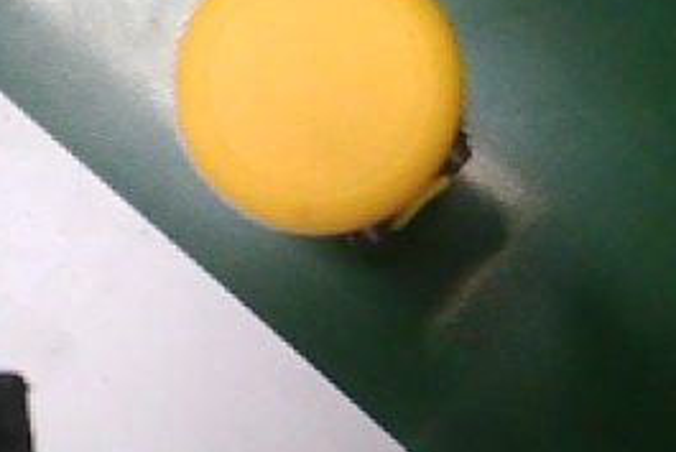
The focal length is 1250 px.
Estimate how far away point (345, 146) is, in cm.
12.4
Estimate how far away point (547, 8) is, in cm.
23.8
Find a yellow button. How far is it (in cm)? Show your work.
Location: (322, 70)
Opposite edges: (179, 86), (465, 86)
Size in pixels = 465 - 179 = 286 px
Real size ≈ 2.9 cm
Distance = focal length × real size / size in pixels = 1250 × 2.9 / 286 = 12.7 cm
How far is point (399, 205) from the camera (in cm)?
12.7
